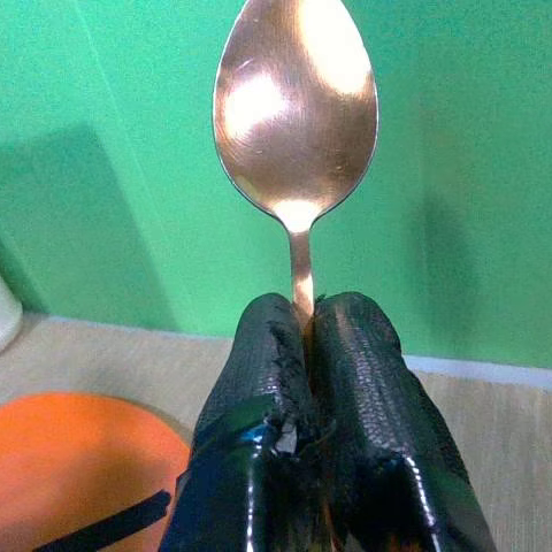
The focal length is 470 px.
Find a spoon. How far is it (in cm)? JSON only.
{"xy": [296, 106], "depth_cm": 11.3}
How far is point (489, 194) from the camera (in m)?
0.233
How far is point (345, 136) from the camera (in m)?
0.113
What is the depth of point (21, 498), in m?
0.294
